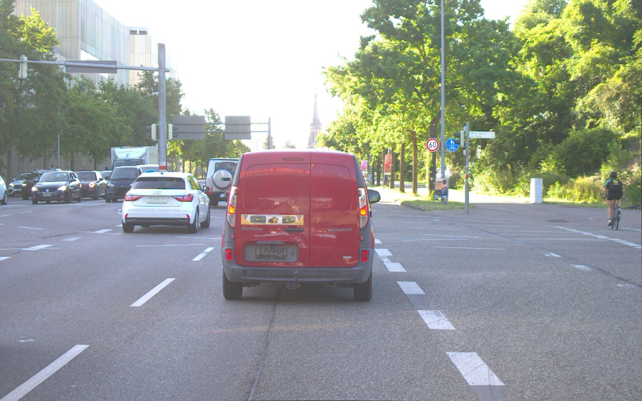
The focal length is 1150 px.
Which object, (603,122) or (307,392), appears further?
(603,122)

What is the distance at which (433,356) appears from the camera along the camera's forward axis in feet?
31.0

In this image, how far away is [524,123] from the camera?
7169cm

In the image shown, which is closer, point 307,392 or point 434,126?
point 307,392

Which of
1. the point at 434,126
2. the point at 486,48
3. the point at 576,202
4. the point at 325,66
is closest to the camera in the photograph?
the point at 576,202

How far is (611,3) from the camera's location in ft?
217

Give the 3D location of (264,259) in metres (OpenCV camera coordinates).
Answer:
(-0.59, 0.68, 12.47)

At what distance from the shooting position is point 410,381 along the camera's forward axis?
8.29 meters

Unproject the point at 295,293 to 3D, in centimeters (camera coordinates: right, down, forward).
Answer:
(-28, 117, 1384)

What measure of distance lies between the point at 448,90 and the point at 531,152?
59.7 ft

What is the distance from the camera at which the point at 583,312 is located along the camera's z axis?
12.5 m

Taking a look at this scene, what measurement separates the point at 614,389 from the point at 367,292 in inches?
190

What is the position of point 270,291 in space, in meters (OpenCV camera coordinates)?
(-0.60, 1.16, 14.11)

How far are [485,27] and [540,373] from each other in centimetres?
4629

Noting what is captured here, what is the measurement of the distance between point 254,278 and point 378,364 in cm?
360

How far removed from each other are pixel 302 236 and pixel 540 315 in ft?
8.80

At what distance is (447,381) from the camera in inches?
327

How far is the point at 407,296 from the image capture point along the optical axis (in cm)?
1368

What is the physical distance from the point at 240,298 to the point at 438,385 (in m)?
4.89

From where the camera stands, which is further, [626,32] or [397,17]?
[626,32]

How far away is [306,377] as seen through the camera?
8.45 m

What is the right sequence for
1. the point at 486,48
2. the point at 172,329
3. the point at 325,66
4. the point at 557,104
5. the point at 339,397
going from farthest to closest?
the point at 557,104 → the point at 325,66 → the point at 486,48 → the point at 172,329 → the point at 339,397

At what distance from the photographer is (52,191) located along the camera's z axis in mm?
48883
